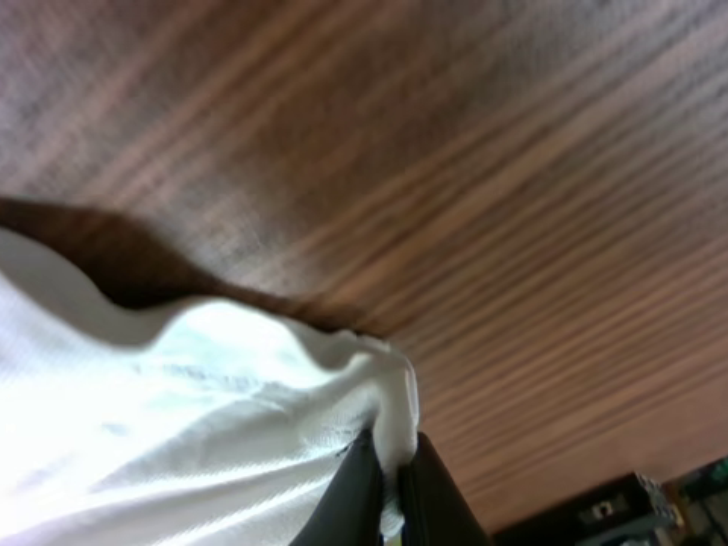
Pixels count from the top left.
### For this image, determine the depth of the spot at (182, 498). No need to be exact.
The depth is 11 centimetres.

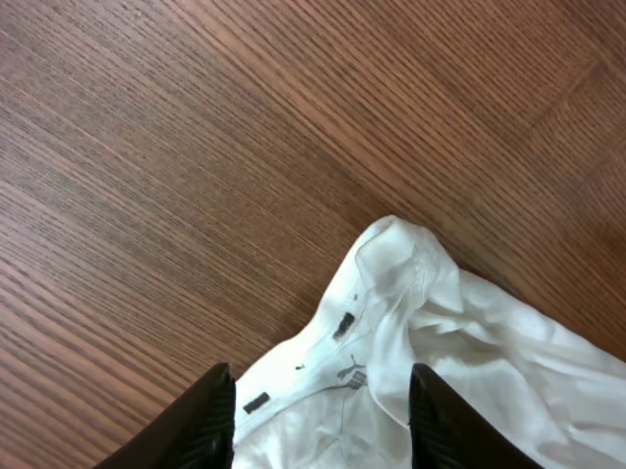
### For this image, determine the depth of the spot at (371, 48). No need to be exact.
The depth is 17 centimetres.

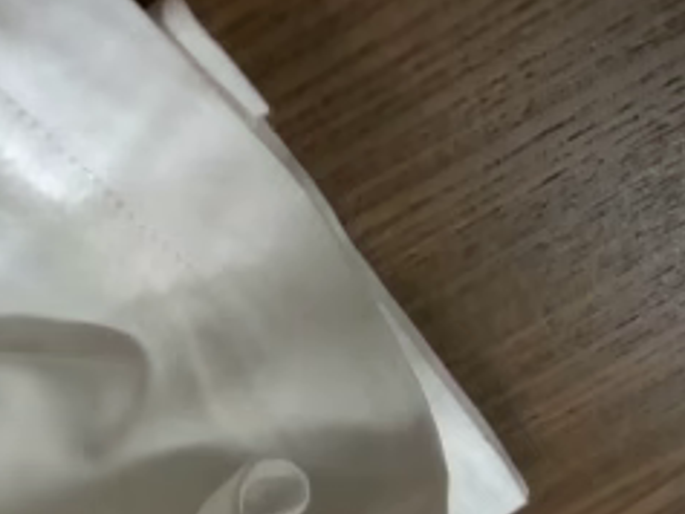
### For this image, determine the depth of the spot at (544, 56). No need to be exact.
The depth is 15 centimetres.

